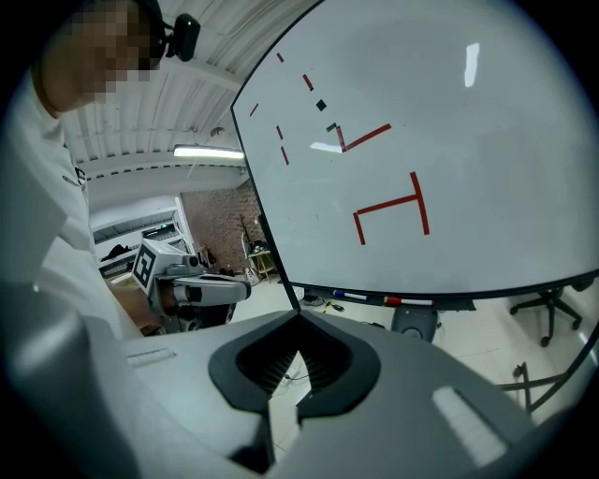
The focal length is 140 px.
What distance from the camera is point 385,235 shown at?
0.927 ft

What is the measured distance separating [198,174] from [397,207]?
3.362m

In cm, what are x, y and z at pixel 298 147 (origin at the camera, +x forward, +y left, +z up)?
(35.7, 0.5, 25.6)

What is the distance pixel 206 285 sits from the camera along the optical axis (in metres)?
0.154

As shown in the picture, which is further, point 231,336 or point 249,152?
point 249,152

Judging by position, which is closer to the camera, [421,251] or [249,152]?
[421,251]

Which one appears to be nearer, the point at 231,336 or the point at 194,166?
the point at 231,336

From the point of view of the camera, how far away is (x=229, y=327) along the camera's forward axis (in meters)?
0.067

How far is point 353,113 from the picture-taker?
9.19 inches

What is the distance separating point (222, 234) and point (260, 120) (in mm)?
4433

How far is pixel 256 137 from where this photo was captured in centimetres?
45.1

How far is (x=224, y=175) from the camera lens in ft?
9.548

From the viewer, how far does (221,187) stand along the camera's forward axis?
3.057m

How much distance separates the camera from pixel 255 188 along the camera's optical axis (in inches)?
21.58

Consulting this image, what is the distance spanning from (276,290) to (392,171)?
2.821 m

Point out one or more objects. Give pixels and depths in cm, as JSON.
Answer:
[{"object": "markers", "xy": [395, 301], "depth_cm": 28.0}]

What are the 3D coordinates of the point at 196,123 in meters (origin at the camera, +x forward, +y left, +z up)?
(1.376, 1.450, 1.603)

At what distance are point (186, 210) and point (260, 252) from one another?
466.5 centimetres
